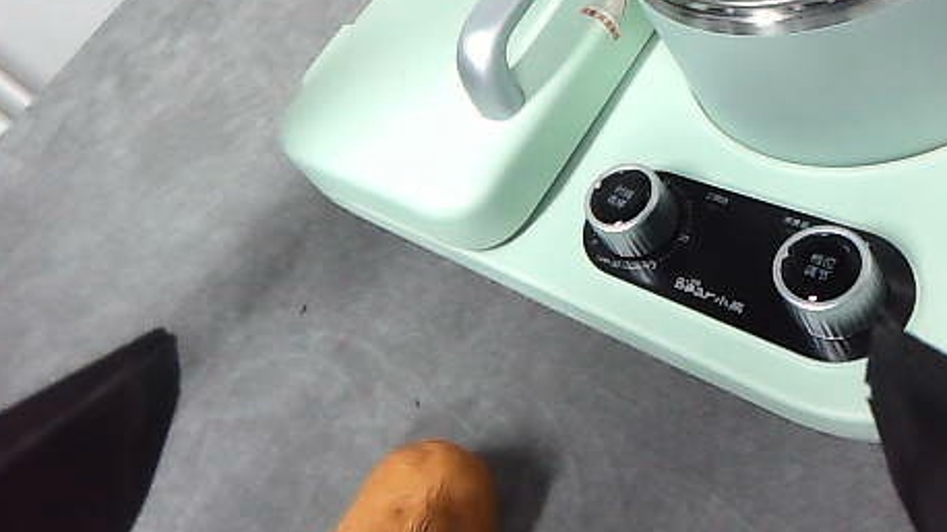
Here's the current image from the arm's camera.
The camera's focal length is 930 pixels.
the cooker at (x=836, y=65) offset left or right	right 4.0 in
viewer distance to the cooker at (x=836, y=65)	12.0 in
